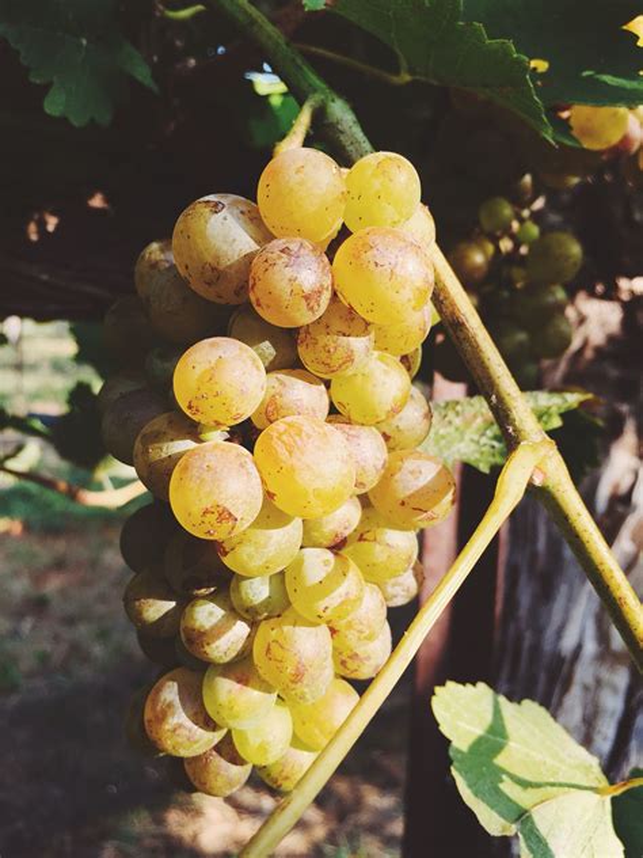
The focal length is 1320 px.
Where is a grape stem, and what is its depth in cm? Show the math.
Position in the image: (403, 649)
Edges: (257, 857), (546, 437)
Size in pixels = sqrt((546 - 257)^2 + (857 - 437)^2) = 510 px
Real size ≈ 7.9 cm
Distance from the camera = focal length * real size / size in pixels = 1320 * 7.9 / 510 = 20.4 cm
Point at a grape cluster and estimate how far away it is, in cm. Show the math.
Position in the image: (273, 458)
Edges: (235, 789), (311, 154)
Size in pixels = sqrt((311 - 235)^2 + (789 - 154)^2) = 640 px
Real size ≈ 10.7 cm
Distance from the camera = focal length * real size / size in pixels = 1320 * 10.7 / 640 = 22.1 cm
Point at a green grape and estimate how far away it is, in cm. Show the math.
Position in the image: (219, 246)
Edges: (213, 300), (224, 194)
Size in pixels = sqrt((224 - 213)^2 + (300 - 194)^2) = 107 px
Real size ≈ 1.7 cm
Distance from the camera = focal length * real size / size in pixels = 1320 * 1.7 / 107 = 21.0 cm
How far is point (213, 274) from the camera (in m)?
0.21
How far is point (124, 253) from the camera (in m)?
0.31
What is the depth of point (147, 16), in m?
0.29
